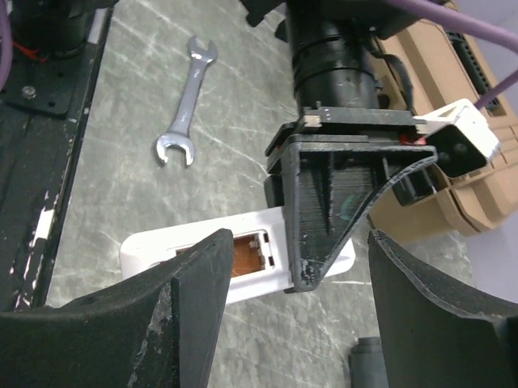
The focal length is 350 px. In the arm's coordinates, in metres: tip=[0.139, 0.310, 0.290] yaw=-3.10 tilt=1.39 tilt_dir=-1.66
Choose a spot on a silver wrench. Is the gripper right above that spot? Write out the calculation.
Silver wrench: at (173, 137)
Going straight down, the gripper lands at: (150, 316)
Error right in the picture ≈ -0.017 m, ignoring height (the point only appears right of the landing spot because of the viewpoint)
Error up in the picture ≈ 0.212 m
Picture right, in the arm's axes = (cos(yaw), sin(yaw)) = (cos(-3.10), sin(-3.10)) = (-0.999, -0.042)
Picture up, in the arm's axes = (-sin(yaw), cos(yaw)) = (0.042, -0.999)
Move = error right · picture right + error up · picture up = -0.017 · (-0.999, -0.042) + 0.212 · (0.042, -0.999) = (0.026, -0.211) m
New position = tip + move = (0.139, 0.310) + (0.026, -0.211) = (0.165, 0.099) m
Length of the move = √(0.026² + (-0.211)²) = 0.213 m
Lined up (within 0.02 m)? 0.213 ≥ 0.02, so no
